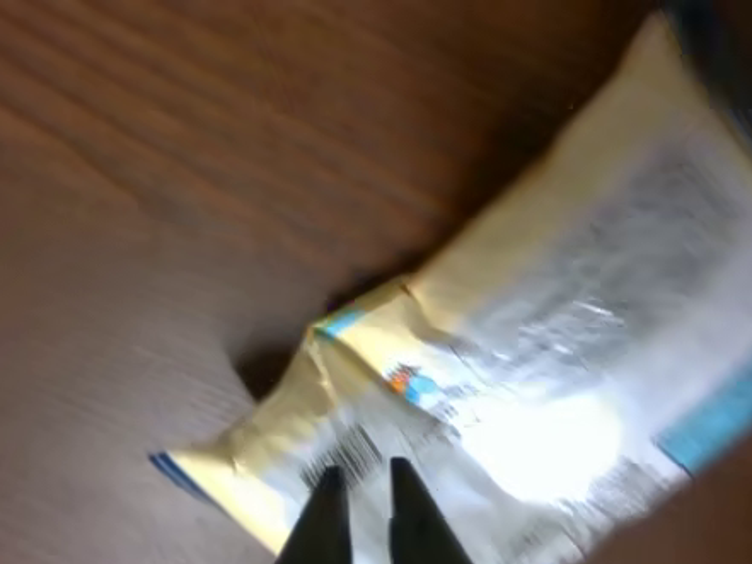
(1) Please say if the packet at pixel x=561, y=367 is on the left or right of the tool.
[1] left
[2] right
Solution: 2
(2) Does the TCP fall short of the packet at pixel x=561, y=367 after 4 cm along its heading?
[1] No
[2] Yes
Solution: 2
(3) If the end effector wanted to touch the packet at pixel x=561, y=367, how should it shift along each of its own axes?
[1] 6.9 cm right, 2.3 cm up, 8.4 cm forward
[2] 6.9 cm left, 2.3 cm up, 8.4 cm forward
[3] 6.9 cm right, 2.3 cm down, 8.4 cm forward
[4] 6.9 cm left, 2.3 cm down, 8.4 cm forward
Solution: 3
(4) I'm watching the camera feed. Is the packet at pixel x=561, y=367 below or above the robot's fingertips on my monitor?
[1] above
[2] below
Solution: 1
